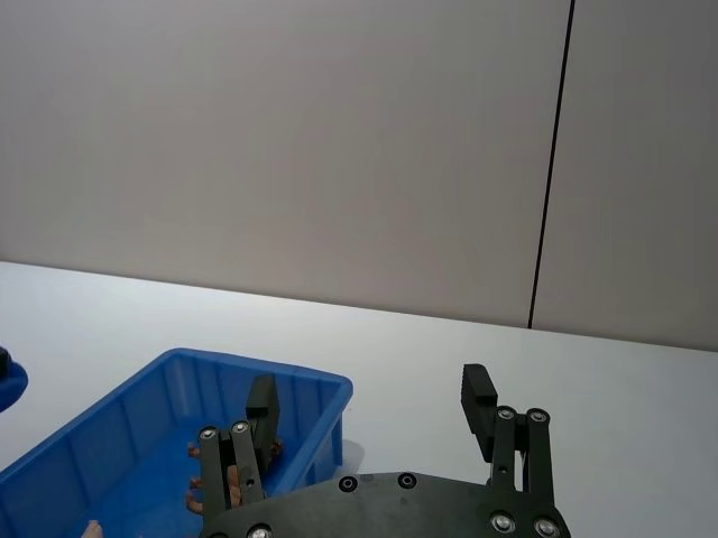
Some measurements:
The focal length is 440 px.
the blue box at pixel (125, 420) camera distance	34.6 cm.
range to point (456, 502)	10.1 cm.
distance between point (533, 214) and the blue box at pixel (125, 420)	47.7 cm.
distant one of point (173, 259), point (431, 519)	Point (173, 259).
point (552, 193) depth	51.8 cm.
